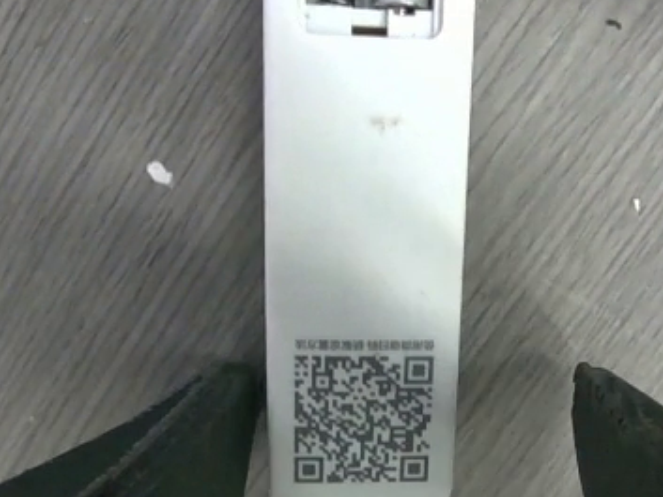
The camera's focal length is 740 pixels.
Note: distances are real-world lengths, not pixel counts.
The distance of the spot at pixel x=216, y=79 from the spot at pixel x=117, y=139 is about 2.2 centimeters.
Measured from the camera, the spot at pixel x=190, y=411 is 11.5 centimeters away.
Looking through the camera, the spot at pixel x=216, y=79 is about 14.6 centimeters away.
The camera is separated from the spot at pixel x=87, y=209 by 15.0 centimeters.
